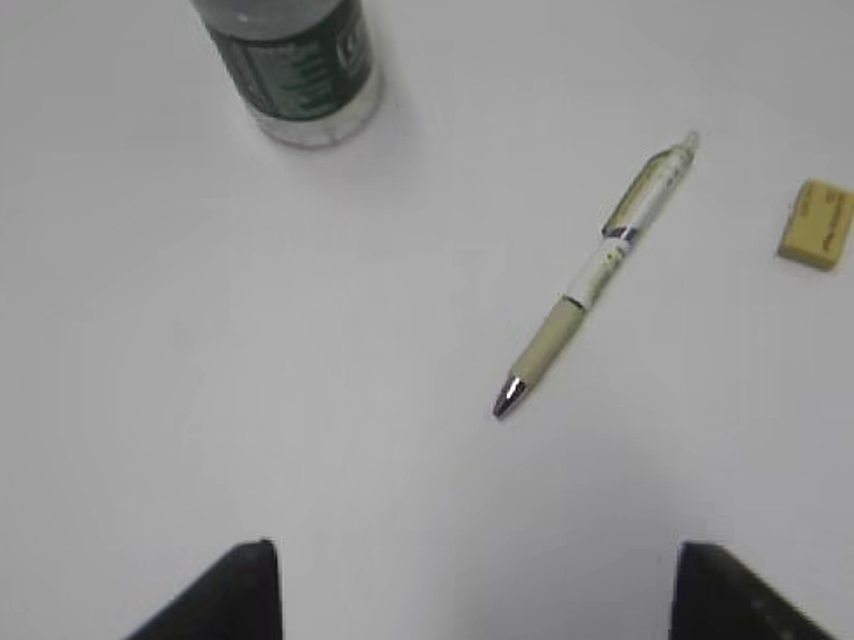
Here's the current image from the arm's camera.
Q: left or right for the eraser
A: Right
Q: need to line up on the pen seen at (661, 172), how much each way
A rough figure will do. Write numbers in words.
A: Right by eight centimetres, up by two centimetres
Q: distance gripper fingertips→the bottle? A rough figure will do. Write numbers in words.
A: Twenty-four centimetres
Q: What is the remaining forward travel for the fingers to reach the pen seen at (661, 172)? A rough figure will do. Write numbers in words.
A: Twenty-six centimetres
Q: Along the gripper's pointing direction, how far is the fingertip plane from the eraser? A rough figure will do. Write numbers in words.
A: Twenty-four centimetres
